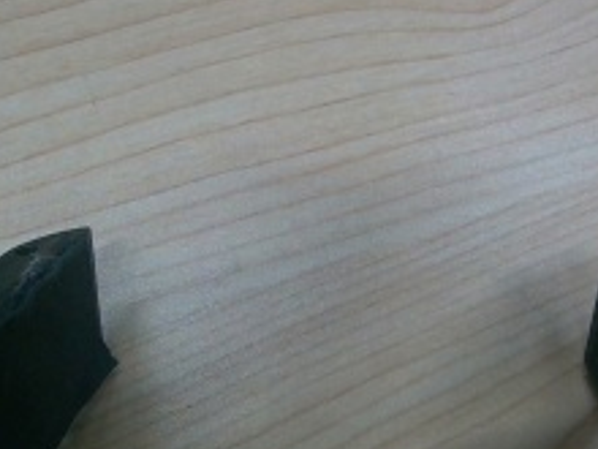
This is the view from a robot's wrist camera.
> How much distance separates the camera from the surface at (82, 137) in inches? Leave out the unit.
4.8
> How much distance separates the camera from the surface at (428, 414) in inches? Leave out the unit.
3.8
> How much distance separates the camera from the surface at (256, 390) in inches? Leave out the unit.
3.9
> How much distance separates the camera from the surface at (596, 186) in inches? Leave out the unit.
4.6
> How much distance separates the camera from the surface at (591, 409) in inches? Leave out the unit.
3.8
